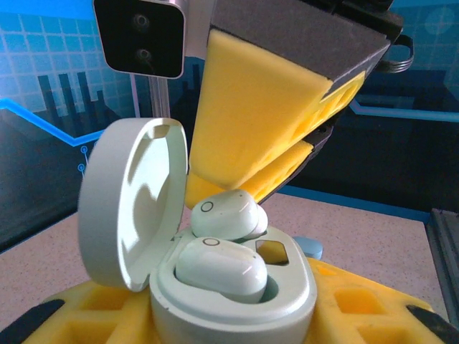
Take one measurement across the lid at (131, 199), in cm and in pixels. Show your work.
Real size ~ 3.6 cm
Endpoints: (119, 287), (143, 118)
Size in pixels = sqrt((143 - 119)**2 + (287 - 118)**2) = 171 px
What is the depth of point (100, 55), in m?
0.651
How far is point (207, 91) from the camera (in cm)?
7.3
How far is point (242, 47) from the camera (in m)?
0.069
